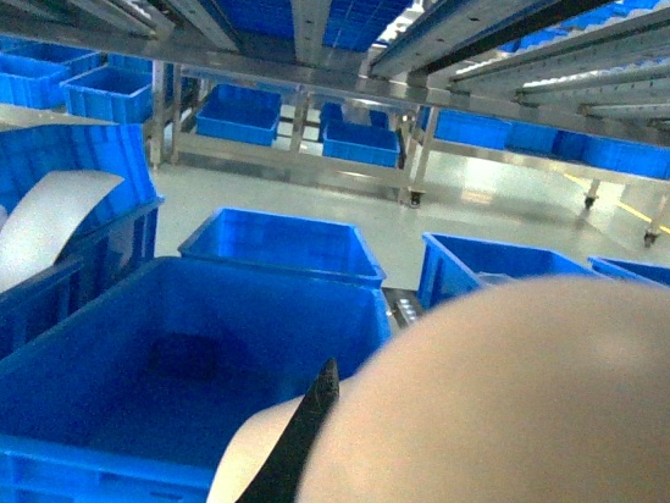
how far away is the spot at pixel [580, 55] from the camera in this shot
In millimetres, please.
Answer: Maybe 571 mm.
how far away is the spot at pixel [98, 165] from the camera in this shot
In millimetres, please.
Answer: Maybe 815 mm.
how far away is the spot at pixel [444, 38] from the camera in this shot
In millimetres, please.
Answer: Maybe 521 mm.
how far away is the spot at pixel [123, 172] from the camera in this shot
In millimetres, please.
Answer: Maybe 867 mm.
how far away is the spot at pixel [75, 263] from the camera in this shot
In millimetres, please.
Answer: Maybe 625 mm.
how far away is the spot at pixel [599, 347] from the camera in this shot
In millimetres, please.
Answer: Maybe 61 mm.
